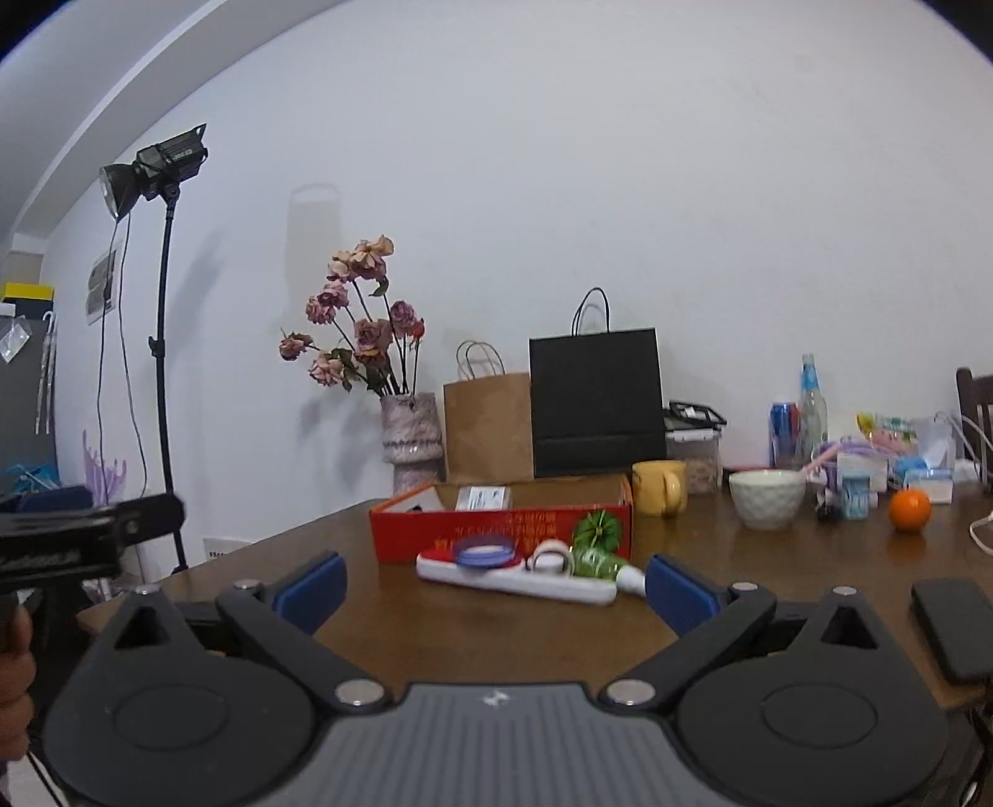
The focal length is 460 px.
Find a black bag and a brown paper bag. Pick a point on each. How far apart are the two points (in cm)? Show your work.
Black bag: at (597, 418), depth ≈ 87.2 cm
Brown paper bag: at (488, 410), depth ≈ 98.7 cm
Offset in the image plane ≈ 21.4 cm
Depth offset = 98.7 − 87.2 = 11.5 cm
Distance = √(offset in the image plane² + depth offset²) = √(21.4² + 11.5²) = 24.3 cm
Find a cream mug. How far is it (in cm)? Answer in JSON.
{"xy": [660, 480], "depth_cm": 71.7}
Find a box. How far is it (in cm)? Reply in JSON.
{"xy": [408, 525], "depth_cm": 57.0}
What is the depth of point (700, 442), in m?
0.826
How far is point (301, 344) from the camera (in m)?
0.995
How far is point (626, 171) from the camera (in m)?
0.904
